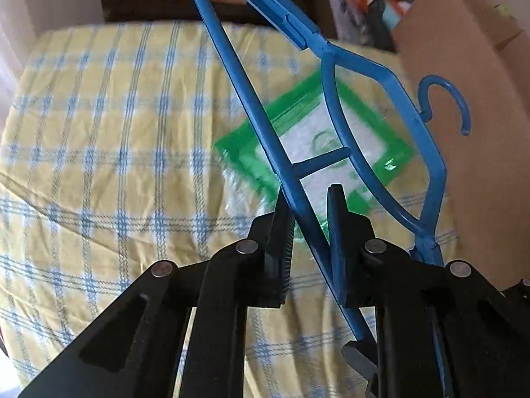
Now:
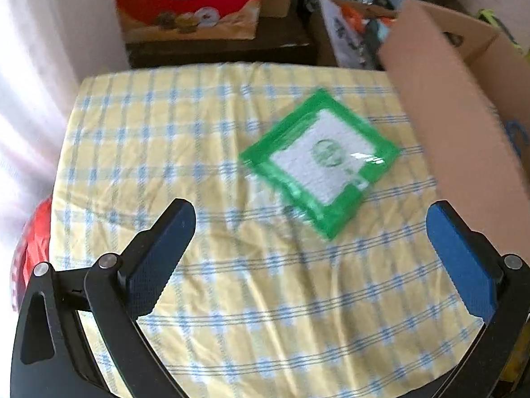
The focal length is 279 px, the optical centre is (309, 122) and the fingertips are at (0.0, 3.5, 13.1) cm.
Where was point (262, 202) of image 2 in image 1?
[241, 209]
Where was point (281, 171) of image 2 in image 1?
[269, 169]
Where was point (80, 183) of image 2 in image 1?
[20, 165]
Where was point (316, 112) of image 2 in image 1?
[318, 95]
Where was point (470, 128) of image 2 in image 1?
[505, 136]
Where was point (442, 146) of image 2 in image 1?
[463, 152]
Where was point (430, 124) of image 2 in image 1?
[451, 125]
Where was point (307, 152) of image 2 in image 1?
[303, 147]
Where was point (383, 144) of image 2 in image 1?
[395, 142]
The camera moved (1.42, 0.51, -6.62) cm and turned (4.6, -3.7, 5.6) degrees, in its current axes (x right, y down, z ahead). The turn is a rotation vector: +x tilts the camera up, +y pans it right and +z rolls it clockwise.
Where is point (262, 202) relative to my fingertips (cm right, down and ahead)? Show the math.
Match in image 1: (241, 209)
Lens distortion: small
With the camera's turn undone = (241, 209) rotated by (-4.6, 3.7, -5.6) degrees = (268, 238)
Parallax in y = 238 - 202 = 36 px
Pixels from centre = 238 - 122 = 116 px
Depth = (focal length × move down - pixels from centre × move ahead) / parallax = (279 × 0.51 - 116 × (-6.62)) / 36 = (142.29 - (-767.92)) / 36 = 910.21 / 36 = 25.3 cm
Right of the camera ≈ -4.5 cm
Down from the camera ≈ 7.6 cm
From the fingertips = (right, down, depth) - fingertips = (-4.5, 7.6, 25.3) - (0.0, 3.5, 13.1) = (-4.5, 4.1, 12.2) cm
Between the fingers? no
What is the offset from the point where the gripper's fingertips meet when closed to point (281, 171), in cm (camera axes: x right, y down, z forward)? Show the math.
Match in image 1: (269, 169)
Lens distortion: small
With the camera's turn undone = (269, 169) rotated by (-4.6, 3.7, -5.6) degrees = (293, 195)
Parallax in y = 195 - 171 = 24 px
Pixels from centre = 195 - 122 = 73 px
Depth = (focal length × move down - pixels from centre × move ahead) / parallax = (279 × 0.51 - 73 × (-6.62)) / 24 = (142.29 - (-483.26)) / 24 = 625.55 / 24 = 26.1 cm
Right of the camera = (x - centre x) × depth / focal length = (281 - 309) × 26.1 / 279 = -2.6 cm
Down from the camera = (y - centre y) × depth / focal length = (171 - 122) × 26.1 / 279 = 4.6 cm
From the fingertips = (right, down, depth) - fingertips = (-2.6, 4.6, 26.1) - (0.0, 3.5, 13.1) = (-2.6, 1.1, 13.0) cm
Between the fingers? no
